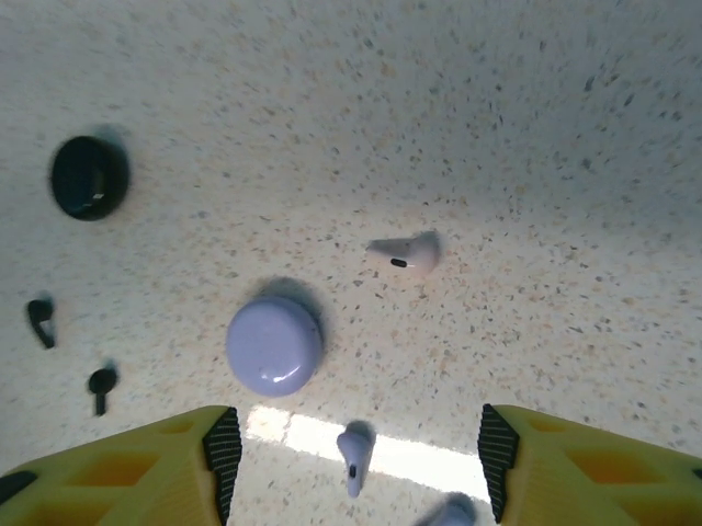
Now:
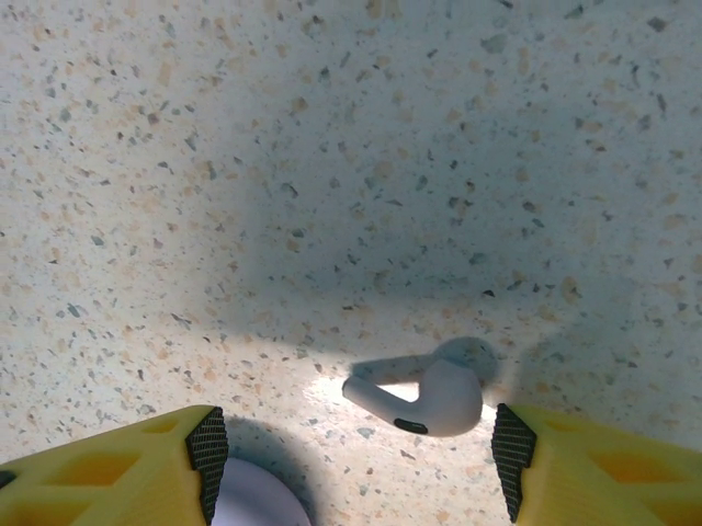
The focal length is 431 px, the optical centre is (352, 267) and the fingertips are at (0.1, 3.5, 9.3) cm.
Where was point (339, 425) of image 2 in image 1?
[344, 279]
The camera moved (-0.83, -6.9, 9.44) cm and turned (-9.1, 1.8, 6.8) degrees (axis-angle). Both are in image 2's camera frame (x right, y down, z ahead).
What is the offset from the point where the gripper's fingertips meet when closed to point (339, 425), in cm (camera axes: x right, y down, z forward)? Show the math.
Same point in image 1: (344, 279)
Lens distortion: small
Without the rotation = (344, 279) rotated by (9.1, -1.8, -6.8) degrees = (328, 212)
Disparity in y = 212 - 425 = -213 px
Pixels from centre = 212 - 267 = -55 px
Depth = (focal length * move down - pixels from centre * move ahead) / disparity = (431 * (-6.9) - (-55) * 9.44) / (-213) = (-2973.9 - (-519.2)) / (-213) = -2454.7 / (-213) = 11.5 cm
Right of the camera = (x - centre x) * depth / focal length = (339 - 352) * 11.5 / 431 = -0.3 cm
Down from the camera = (y - centre y) * depth / focal length = (425 - 267) * 11.5 / 431 = 4.2 cm
From the fingertips = (right, down, depth) - fingertips = (-0.3, 4.2, 11.5) - (0.1, 3.5, 9.3) = (-0.4, 0.7, 2.2) cm
Between the fingers? no
